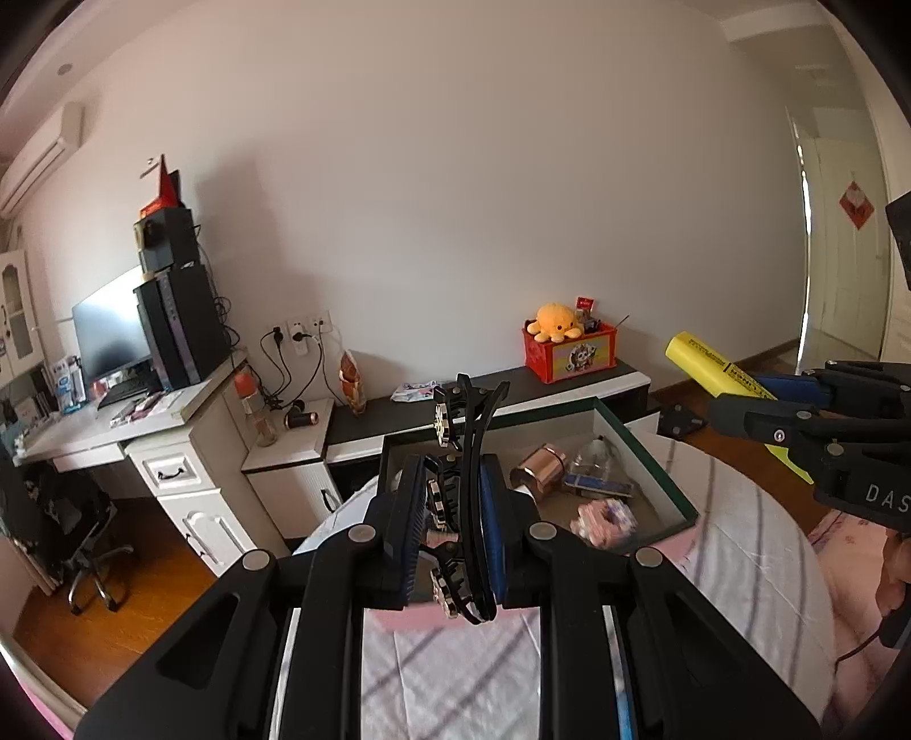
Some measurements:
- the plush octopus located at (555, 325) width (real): 7.3 inches
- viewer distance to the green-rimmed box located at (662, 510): 11.0 inches
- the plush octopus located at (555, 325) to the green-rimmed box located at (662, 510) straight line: 39.1 inches
